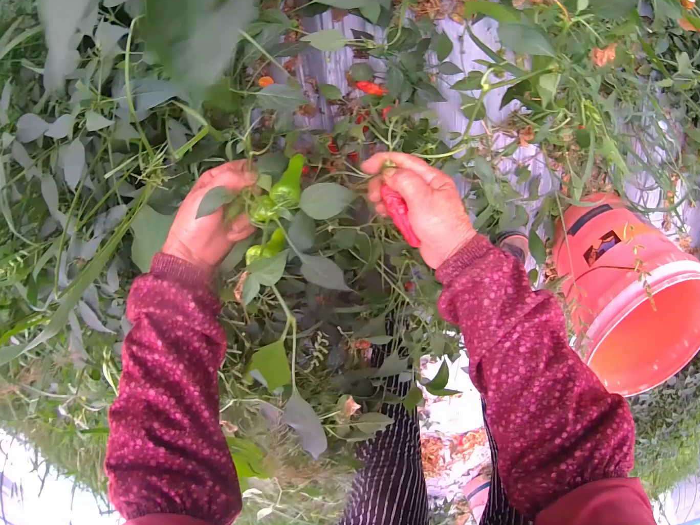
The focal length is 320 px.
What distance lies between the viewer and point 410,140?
0.429m

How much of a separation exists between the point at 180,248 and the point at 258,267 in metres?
0.120

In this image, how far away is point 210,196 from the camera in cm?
25.0

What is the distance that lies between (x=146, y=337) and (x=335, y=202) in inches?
7.81

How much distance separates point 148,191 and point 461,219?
1.014 feet

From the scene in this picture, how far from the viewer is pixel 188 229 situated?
0.261 m

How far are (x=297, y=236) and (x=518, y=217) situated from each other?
0.419 metres

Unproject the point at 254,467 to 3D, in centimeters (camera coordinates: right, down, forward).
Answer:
(-15.3, 32.0, 40.3)

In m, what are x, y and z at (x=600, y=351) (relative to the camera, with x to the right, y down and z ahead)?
(0.477, 0.172, 0.444)

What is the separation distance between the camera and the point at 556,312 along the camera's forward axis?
9.10 inches

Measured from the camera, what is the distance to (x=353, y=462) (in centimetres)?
39.4

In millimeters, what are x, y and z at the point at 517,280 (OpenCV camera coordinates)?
(147, 16, 251)

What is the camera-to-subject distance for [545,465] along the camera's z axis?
16.8 cm

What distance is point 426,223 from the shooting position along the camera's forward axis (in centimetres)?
26.3

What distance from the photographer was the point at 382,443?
42.0 cm

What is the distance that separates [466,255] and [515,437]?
0.162m

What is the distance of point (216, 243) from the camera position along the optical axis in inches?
11.65
